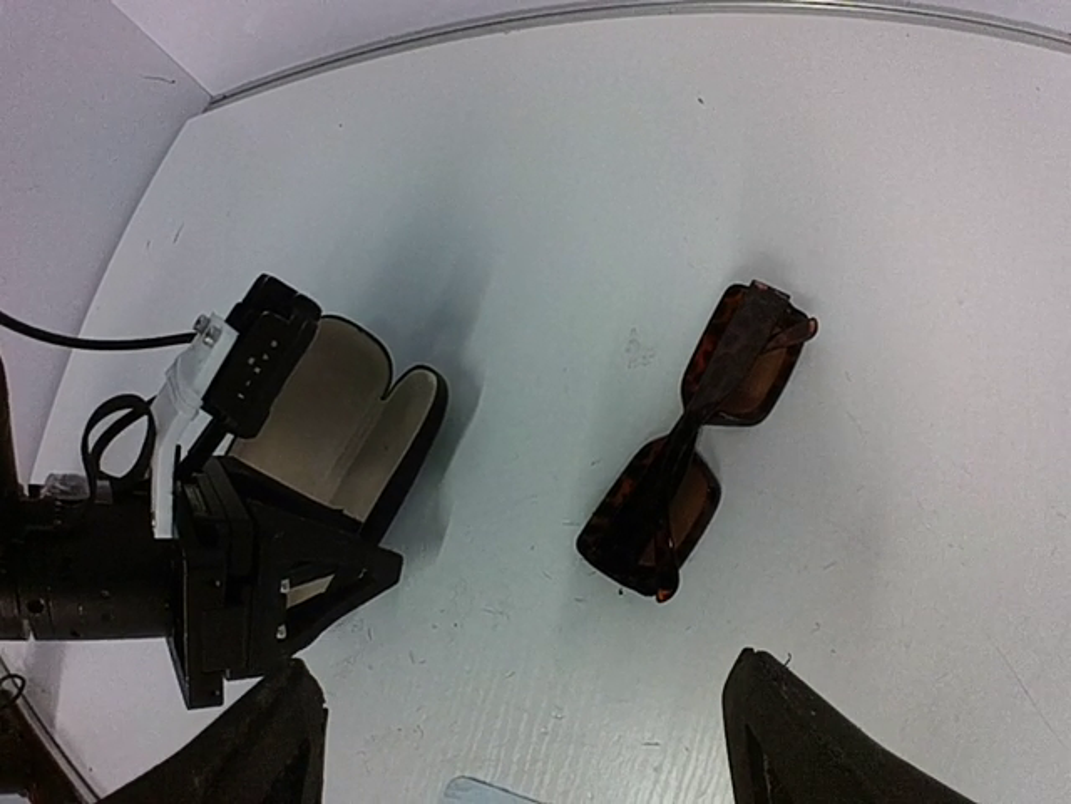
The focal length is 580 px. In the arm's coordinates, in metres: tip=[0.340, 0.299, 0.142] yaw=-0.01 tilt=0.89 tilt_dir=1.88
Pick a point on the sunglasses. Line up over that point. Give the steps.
Sunglasses: pixel (688, 443)
Going straight down, the gripper lands at: (656, 646)
Offset right in the image ~ 0.022 m
Offset up in the image ~ 0.080 m
Image right, in the arm's axes = (cos(yaw), sin(yaw)) = (cos(-0.01), sin(-0.01)) = (1.000, -0.010)
Image up, in the arm's axes = (-sin(yaw), cos(yaw)) = (0.010, 1.000)
Move = offset right * image right + offset up * image up = 0.022 * (1.000, -0.010) + 0.080 * (0.010, 1.000) = (0.023, 0.080) m
New position = tip + move = (0.340, 0.299) + (0.023, 0.080) = (0.363, 0.379) m
Distance to move = sqrt(0.023**2 + 0.080**2) = 0.083 m
Already lined up (within 0.02 m)? 0.083 >= 0.02, so no
